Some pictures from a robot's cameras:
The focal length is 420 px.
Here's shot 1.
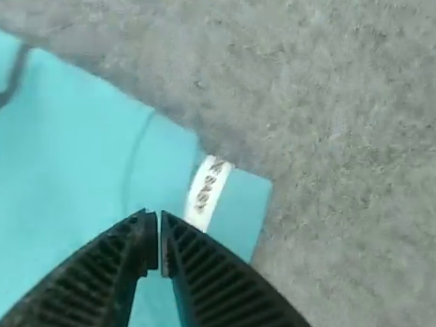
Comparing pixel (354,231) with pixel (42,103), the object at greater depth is pixel (354,231).
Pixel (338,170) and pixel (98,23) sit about 11.4 centimetres from each other.
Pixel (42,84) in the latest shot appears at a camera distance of 14.8 centimetres.
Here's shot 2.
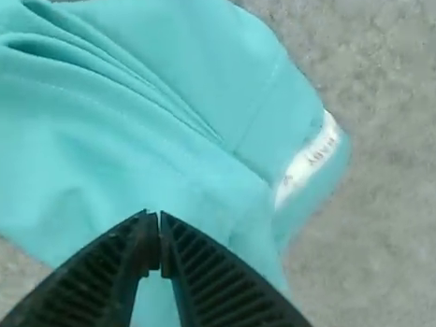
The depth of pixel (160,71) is 14.5 centimetres.
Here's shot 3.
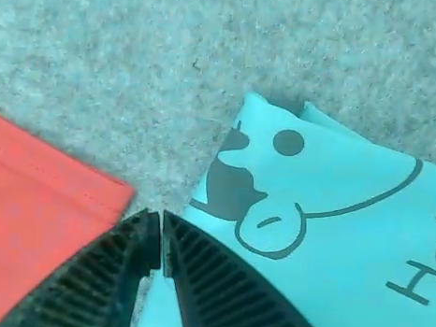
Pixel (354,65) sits 16.8 centimetres from the camera.
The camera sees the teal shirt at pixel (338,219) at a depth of 16.7 centimetres.
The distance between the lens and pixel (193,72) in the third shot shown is 16.0 centimetres.
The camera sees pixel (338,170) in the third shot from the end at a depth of 18.7 centimetres.
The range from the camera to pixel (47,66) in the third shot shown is 15.2 centimetres.
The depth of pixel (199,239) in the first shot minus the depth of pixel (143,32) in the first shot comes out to -4.2 centimetres.
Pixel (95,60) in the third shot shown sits 15.4 centimetres from the camera.
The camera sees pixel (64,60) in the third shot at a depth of 15.2 centimetres.
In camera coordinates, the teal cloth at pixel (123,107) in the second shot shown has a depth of 14.1 centimetres.
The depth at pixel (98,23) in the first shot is 15.4 centimetres.
